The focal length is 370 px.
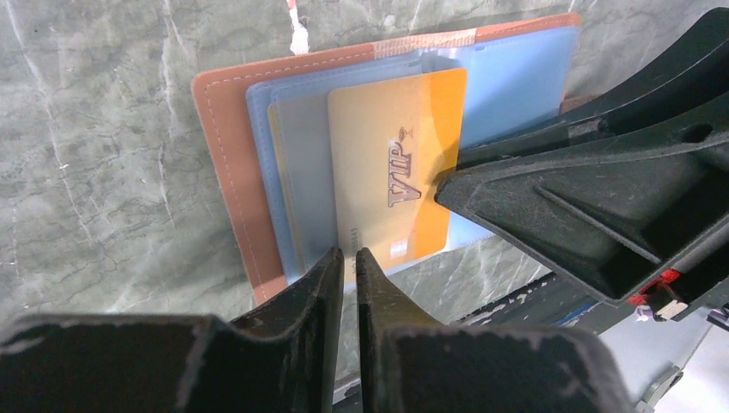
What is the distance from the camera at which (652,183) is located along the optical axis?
0.13 m

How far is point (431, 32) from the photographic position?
135 millimetres

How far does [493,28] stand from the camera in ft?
0.47

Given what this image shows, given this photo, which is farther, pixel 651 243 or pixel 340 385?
pixel 340 385

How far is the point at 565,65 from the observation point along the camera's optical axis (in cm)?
16.3

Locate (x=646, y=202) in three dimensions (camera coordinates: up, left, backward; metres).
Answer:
(0.002, -0.102, -0.133)

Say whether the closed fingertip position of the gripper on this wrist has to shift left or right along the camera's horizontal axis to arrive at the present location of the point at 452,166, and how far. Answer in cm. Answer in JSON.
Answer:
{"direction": "right", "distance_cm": 4.3}

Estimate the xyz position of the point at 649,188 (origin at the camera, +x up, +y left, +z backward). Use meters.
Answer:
(0.007, -0.101, -0.130)

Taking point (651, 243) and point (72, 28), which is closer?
point (72, 28)

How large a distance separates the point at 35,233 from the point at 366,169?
10.3 centimetres

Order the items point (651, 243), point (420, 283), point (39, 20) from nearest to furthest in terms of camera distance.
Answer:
point (39, 20)
point (651, 243)
point (420, 283)

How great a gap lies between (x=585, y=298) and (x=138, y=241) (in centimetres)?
33.3

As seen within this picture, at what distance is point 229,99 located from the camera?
0.11m

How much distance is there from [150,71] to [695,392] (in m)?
1.07

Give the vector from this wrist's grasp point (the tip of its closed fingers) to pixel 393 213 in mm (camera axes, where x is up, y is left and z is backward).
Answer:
(15, -18, -5)

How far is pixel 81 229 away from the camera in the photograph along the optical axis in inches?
4.31

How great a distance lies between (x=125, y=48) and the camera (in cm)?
9.5

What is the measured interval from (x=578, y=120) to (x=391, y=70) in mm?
77

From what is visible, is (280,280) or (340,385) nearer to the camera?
(280,280)

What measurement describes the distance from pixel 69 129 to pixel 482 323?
24.0 cm

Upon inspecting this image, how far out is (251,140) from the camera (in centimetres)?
12.0

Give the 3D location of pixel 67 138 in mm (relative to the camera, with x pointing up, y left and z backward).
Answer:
(19, 79, -98)

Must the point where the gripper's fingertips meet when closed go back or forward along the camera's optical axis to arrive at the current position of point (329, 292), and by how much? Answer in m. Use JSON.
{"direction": "back", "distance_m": 0.048}

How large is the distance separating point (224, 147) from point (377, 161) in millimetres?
54

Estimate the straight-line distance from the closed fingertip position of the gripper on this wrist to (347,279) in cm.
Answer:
2.2

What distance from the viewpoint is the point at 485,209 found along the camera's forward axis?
0.471 feet

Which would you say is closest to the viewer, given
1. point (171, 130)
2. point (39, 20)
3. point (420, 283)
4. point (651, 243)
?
point (39, 20)
